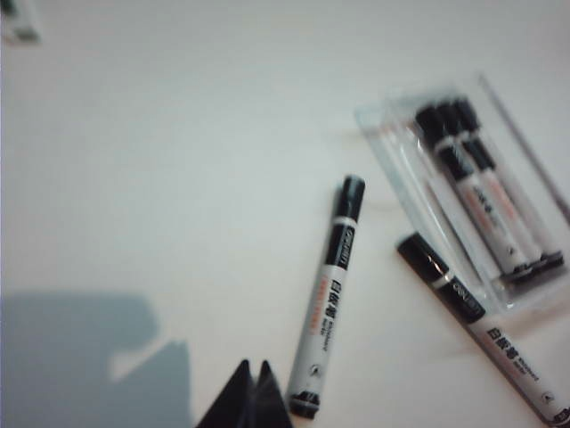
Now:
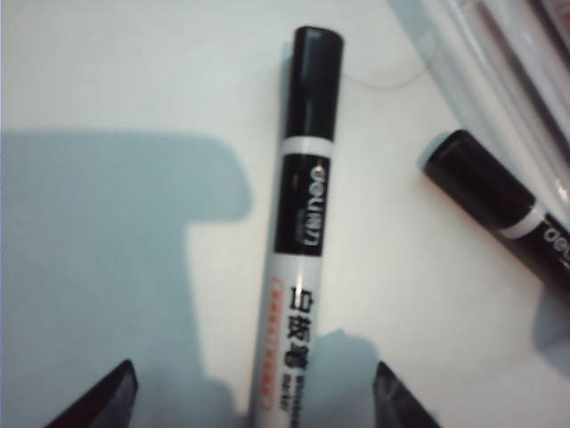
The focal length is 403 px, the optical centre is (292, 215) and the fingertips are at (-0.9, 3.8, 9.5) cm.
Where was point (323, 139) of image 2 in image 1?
[354, 220]
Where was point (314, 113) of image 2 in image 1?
[352, 209]
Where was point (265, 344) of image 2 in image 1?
[315, 304]
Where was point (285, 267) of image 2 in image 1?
[329, 270]
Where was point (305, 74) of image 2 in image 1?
[349, 193]
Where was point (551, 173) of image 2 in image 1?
[461, 266]
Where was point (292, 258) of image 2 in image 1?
[333, 267]
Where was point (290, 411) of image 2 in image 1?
[325, 336]
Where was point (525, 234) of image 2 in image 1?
[443, 285]
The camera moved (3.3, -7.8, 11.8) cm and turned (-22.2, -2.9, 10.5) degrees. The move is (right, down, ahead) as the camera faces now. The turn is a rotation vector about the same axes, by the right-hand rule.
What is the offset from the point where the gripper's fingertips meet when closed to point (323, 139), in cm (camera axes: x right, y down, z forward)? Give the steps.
Same point in image 1: (354, 220)
Lens distortion: small
With the camera's turn undone = (354, 220) rotated by (22.2, 2.9, -10.5) degrees = (366, 41)
Shift in y = 41 − 139 = -98 px
Pixels from centre = 41 − 215 = -174 px
Depth = (focal length × move down − pixels from centre × move ahead) / shift = (403 × (-7.8) − (-174) × 11.8) / (-98) = (-3143.4 − (-2053.2)) / (-98) = -1090.2 / (-98) = 11.1 cm
Right of the camera = (x − centre x) × depth / focal length = (323 − 292) × 11.1 / 403 = 0.9 cm
Down from the camera = (y − centre y) × depth / focal length = (139 − 215) × 11.1 / 403 = -2.1 cm
From the fingertips = (right, down, depth) − fingertips = (0.9, -2.1, 11.1) − (-0.9, 3.8, 9.5) = (1.8, -5.9, 1.6) cm
Between the fingers? no
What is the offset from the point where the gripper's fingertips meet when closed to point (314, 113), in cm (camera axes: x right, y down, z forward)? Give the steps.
Same point in image 1: (352, 209)
Lens distortion: small
With the camera's turn undone = (352, 209) rotated by (22.2, 2.9, -10.5) degrees = (362, 29)
Shift in y = 29 − 113 = -84 px
Pixels from centre = 29 − 215 = -186 px
Depth = (focal length × move down − pixels from centre × move ahead) / shift = (403 × (-7.8) − (-186) × 11.8) / (-84) = (-3143.4 − (-2194.8)) / (-84) = -948.6 / (-84) = 11.3 cm
Right of the camera = (x − centre x) × depth / focal length = (314 − 292) × 11.3 / 403 = 0.6 cm
Down from the camera = (y − centre y) × depth / focal length = (113 − 215) × 11.3 / 403 = -2.9 cm
From the fingertips = (right, down, depth) − fingertips = (0.6, -2.9, 11.3) − (-0.9, 3.8, 9.5) = (1.5, -6.7, 1.8) cm
Between the fingers? no
